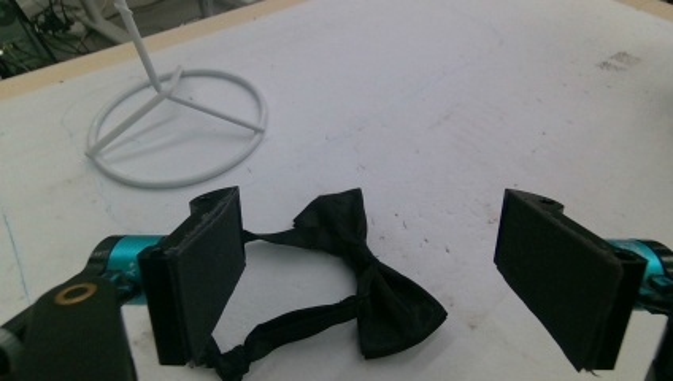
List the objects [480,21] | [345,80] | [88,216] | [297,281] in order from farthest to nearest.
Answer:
[480,21]
[345,80]
[88,216]
[297,281]

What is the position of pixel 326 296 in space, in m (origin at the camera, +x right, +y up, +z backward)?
(-0.006, -0.060, -0.195)

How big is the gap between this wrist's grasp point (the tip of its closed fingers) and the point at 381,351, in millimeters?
95

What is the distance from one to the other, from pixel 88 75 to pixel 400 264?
326 mm

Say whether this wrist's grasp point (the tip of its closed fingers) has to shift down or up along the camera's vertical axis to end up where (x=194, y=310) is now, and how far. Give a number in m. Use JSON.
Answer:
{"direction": "down", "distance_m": 0.017}

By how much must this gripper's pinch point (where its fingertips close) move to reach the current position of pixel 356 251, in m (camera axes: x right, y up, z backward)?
(0.002, -0.027, -0.082)

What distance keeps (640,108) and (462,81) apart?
0.519ft

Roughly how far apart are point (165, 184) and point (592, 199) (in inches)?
11.81

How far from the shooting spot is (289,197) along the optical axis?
9.32 inches

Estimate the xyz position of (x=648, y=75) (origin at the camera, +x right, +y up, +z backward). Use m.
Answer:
(0.310, 0.115, -0.341)

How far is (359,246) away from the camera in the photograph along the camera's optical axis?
0.644 ft

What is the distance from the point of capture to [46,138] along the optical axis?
0.868 feet

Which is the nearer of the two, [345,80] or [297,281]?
[297,281]

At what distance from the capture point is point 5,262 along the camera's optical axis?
0.201 meters

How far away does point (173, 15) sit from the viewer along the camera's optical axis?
5.366 ft

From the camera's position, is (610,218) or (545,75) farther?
(545,75)

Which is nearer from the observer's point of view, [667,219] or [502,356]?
[502,356]

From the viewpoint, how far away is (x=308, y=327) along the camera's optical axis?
0.173 metres

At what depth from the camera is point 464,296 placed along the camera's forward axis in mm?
197

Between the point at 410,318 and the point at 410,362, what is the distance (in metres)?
0.022

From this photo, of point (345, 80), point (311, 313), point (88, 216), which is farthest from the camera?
point (345, 80)

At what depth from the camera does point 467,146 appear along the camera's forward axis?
27.2 cm

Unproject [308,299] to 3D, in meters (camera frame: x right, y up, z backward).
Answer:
(-0.016, -0.061, -0.194)

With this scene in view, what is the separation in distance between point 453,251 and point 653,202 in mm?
158

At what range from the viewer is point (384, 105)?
30.0 centimetres

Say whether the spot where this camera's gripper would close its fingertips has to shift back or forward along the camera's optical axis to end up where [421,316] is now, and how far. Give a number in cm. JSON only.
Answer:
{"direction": "forward", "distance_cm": 6.5}

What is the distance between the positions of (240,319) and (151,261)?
0.441 feet
